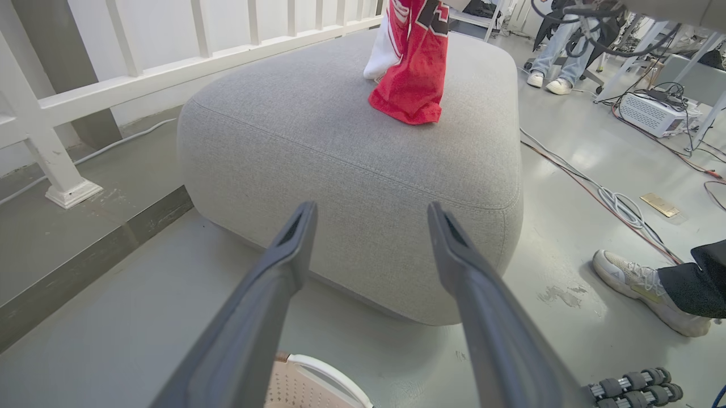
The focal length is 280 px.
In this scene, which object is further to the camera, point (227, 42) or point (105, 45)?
point (227, 42)

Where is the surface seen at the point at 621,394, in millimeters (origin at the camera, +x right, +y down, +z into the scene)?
(305, 235, 300)

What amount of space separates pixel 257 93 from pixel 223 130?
0.07 metres

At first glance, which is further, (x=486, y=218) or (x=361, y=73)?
(x=361, y=73)

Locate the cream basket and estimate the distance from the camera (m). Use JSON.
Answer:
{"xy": [317, 374], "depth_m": 0.342}

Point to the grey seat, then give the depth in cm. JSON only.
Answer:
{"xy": [340, 130], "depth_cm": 36.4}

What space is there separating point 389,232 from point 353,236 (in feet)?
0.17

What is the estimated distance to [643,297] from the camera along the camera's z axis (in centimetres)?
63.8

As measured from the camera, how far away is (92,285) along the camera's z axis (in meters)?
0.47

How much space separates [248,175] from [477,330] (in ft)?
1.23

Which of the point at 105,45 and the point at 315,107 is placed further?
the point at 105,45

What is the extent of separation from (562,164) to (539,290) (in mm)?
739

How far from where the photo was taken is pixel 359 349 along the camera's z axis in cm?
47.8

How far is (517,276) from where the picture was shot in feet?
2.15

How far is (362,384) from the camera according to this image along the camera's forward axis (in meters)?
0.44

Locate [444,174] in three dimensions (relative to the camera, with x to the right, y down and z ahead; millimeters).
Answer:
(101, -25, 336)

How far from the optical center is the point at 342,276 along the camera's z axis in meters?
0.42

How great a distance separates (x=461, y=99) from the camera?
18.63 inches

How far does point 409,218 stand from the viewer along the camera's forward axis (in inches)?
13.07
